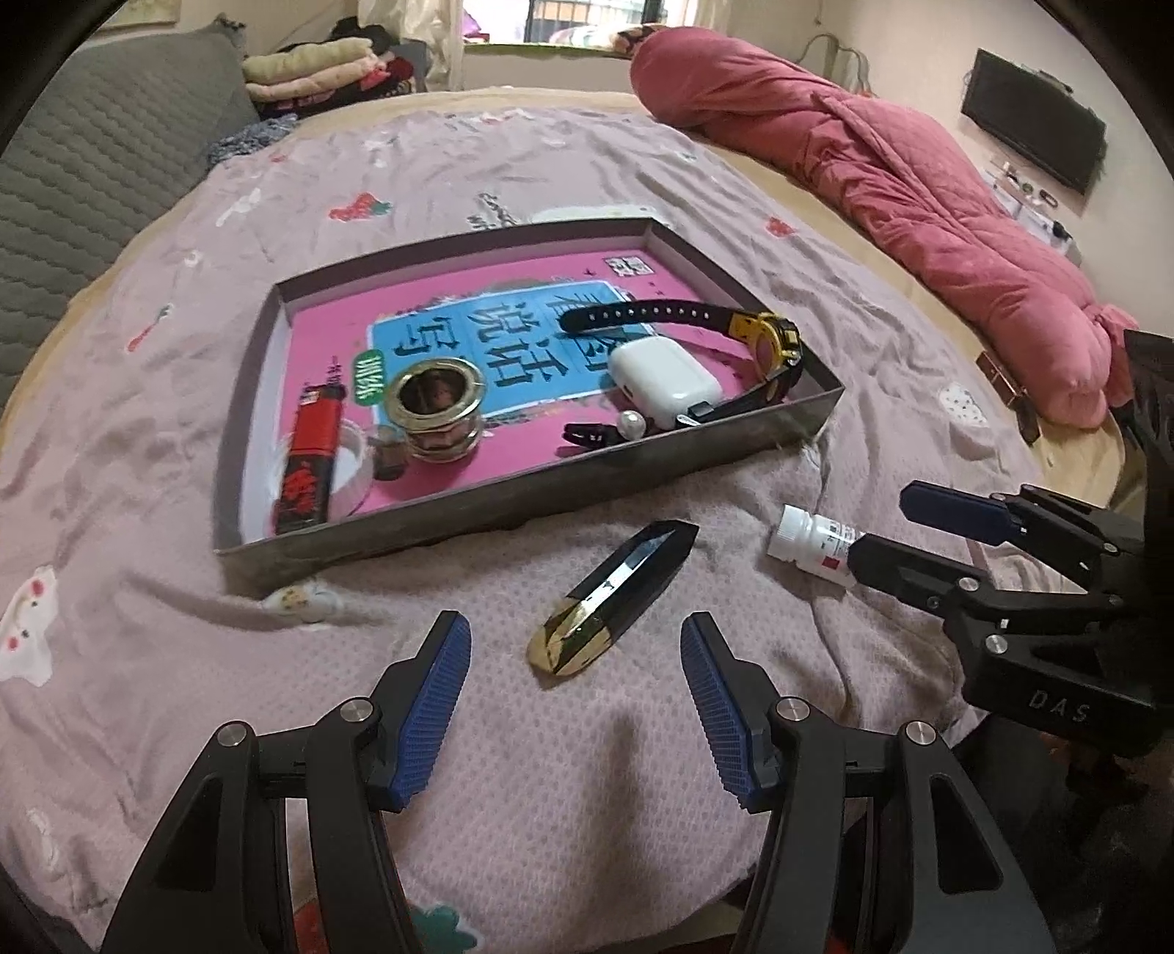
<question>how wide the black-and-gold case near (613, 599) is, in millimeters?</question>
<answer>~25 mm</answer>
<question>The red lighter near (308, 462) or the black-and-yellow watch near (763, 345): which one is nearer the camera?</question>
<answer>the red lighter</answer>
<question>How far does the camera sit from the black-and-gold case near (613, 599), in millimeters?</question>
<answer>~164 mm</answer>
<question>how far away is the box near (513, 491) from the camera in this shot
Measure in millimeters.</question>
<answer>~164 mm</answer>
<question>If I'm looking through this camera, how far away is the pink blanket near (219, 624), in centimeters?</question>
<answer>~14 cm</answer>
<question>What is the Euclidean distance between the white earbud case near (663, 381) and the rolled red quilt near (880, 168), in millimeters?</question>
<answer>~816 mm</answer>
